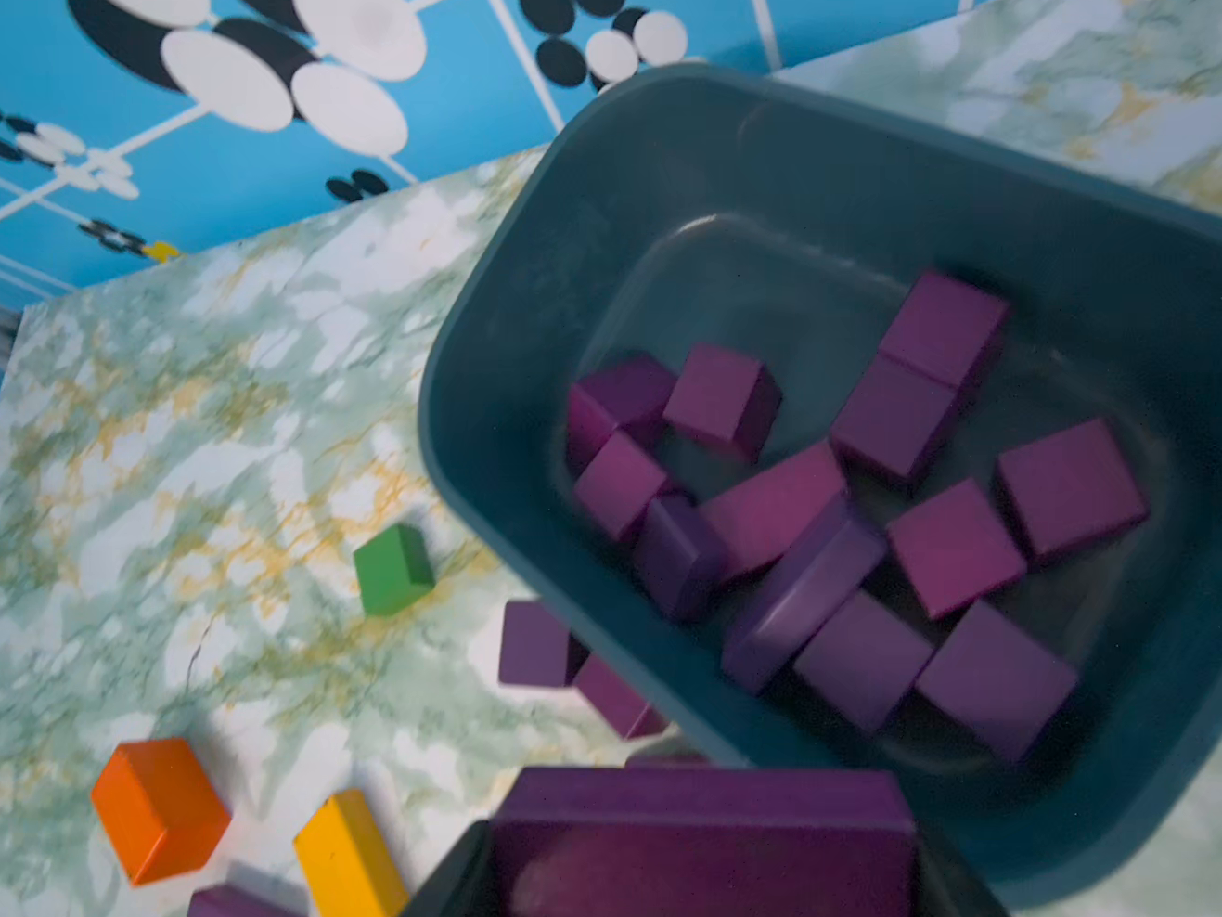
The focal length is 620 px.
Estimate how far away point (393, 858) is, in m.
0.259
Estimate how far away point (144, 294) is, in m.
0.434
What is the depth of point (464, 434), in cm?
23.3
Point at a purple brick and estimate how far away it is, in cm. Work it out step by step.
Pixel: (692, 890)
Opposite edges: (498, 883), (910, 895)
Size in pixels = sqrt((910 - 498)^2 + (895 - 883)^2) = 412 px
Real size: about 5.5 cm
Depth = focal length * real size / size in pixels = 620 * 5.5 / 412 = 8.3 cm
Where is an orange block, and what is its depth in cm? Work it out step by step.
Pixel: (160, 812)
Opposite edges: (128, 742), (191, 871)
Size in pixels = sqrt((191 - 128)^2 + (871 - 742)^2) = 144 px
Real size: about 6.4 cm
Depth = focal length * real size / size in pixels = 620 * 6.4 / 144 = 27.6 cm
